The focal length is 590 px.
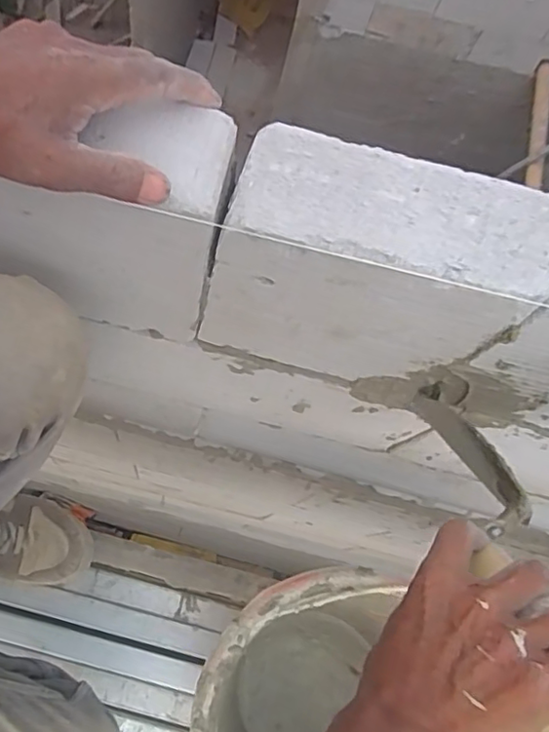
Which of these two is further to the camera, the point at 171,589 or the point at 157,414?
the point at 157,414

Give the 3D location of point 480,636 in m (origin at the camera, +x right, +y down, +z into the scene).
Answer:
(0.095, 0.132, 0.285)

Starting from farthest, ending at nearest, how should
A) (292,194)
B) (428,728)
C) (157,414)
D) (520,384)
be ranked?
1. (157,414)
2. (520,384)
3. (292,194)
4. (428,728)

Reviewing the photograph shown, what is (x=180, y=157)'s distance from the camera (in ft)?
1.16

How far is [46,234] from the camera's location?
39.1 centimetres

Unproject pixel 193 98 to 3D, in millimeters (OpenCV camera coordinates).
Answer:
(-52, -153, 363)

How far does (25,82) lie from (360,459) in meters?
0.61

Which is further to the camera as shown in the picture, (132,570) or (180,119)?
(132,570)

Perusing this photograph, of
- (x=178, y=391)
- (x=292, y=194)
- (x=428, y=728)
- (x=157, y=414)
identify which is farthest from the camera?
(x=157, y=414)

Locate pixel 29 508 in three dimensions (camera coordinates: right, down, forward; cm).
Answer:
(-31.2, 18.1, 68.0)

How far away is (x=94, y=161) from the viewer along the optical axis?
1.027 feet

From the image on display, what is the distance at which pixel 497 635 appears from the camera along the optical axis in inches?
11.12

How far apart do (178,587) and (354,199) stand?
1.815 feet

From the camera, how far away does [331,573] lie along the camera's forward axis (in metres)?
0.58

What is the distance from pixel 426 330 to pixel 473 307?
0.04 metres

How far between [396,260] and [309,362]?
0.582 feet

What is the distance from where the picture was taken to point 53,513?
0.69 m

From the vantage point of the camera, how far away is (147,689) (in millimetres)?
683

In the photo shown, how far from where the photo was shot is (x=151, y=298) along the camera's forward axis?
1.493 feet

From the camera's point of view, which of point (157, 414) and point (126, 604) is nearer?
point (126, 604)

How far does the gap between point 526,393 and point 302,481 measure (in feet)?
2.06

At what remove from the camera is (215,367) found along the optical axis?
560mm

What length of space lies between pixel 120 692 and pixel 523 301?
63.7 centimetres
